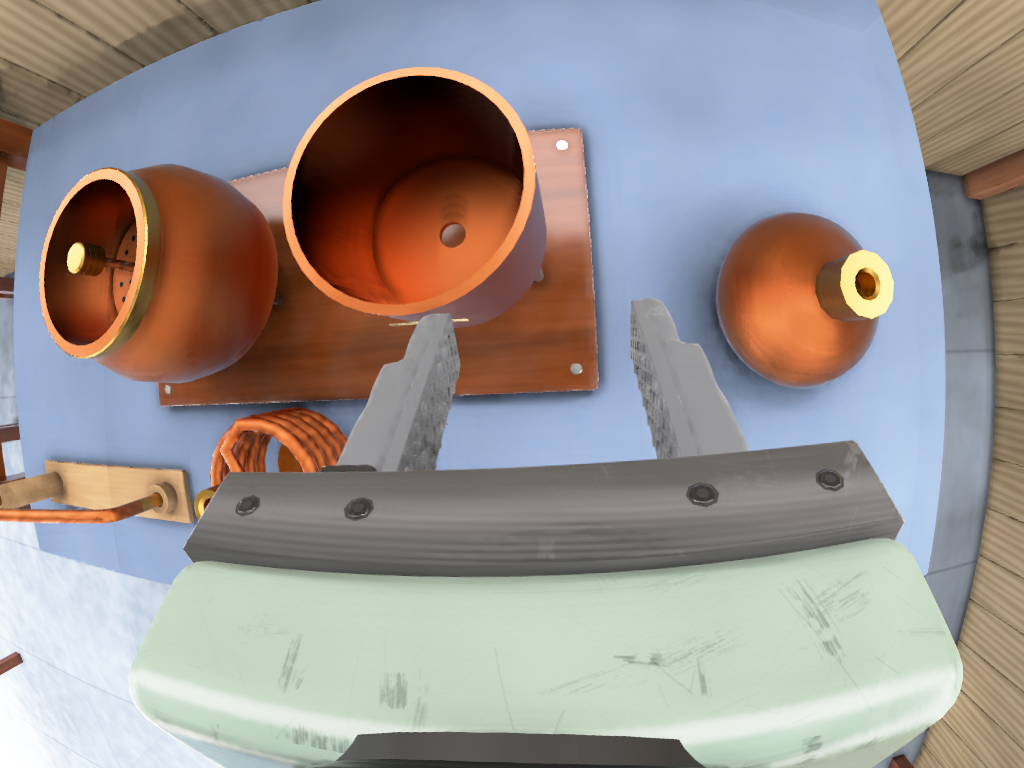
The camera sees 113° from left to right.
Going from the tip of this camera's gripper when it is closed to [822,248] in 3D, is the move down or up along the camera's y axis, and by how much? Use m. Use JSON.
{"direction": "up", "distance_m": 0.064}

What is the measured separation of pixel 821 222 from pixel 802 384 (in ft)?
0.345

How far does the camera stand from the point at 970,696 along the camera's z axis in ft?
2.914

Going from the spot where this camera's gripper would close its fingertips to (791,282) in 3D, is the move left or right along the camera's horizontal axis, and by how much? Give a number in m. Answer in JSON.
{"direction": "right", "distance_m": 0.152}

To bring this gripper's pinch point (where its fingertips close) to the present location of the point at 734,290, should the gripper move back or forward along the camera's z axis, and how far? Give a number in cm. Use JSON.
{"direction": "forward", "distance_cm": 13.3}

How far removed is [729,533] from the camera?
6.2 centimetres

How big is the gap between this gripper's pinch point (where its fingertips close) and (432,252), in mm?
142

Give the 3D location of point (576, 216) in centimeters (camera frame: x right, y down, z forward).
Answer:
(4.5, -11.6, 34.5)

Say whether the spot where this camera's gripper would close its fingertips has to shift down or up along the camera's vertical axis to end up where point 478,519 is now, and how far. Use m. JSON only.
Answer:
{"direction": "down", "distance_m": 0.035}

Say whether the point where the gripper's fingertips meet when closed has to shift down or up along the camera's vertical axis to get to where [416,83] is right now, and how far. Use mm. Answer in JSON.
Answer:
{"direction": "up", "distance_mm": 109}

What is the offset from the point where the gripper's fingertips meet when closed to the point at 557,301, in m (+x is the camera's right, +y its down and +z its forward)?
(0.021, -0.040, 0.187)

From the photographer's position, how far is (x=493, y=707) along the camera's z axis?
0.153ft

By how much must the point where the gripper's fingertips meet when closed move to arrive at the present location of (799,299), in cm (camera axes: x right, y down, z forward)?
(15.5, -3.2, 10.1)

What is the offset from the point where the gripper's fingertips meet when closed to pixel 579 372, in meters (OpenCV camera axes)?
(0.036, 0.008, 0.187)

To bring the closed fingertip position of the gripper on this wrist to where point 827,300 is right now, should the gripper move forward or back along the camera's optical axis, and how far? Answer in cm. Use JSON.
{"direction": "forward", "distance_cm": 7.9}

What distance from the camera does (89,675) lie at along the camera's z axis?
4.505 feet

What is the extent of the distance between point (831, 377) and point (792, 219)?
10.3cm

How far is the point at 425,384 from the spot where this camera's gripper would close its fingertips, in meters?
0.050

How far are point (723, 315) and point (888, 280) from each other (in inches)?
4.40

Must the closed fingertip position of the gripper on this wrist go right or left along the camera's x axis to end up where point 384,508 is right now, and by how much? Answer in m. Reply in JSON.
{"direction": "left", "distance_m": 0.029}
